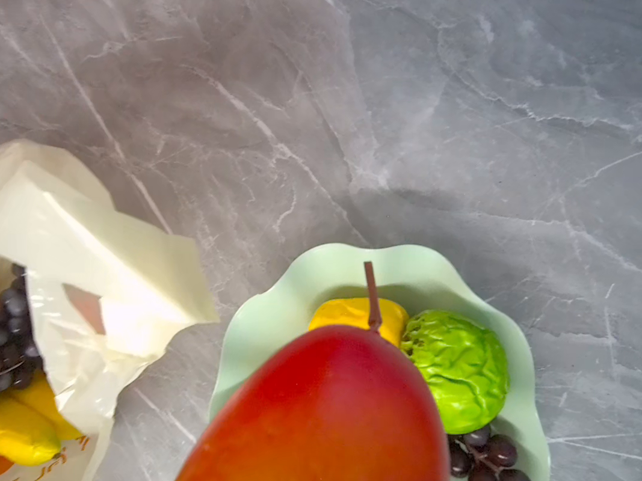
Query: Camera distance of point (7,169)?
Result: 176 mm
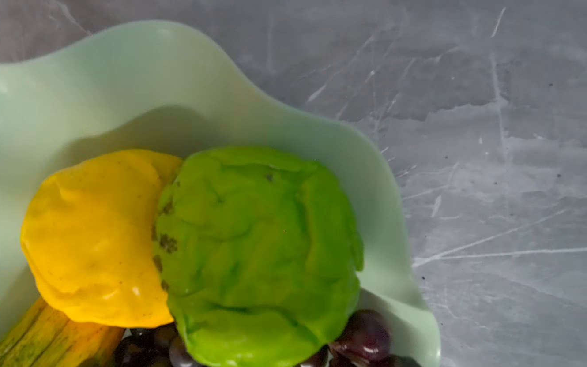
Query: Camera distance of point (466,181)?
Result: 170 mm
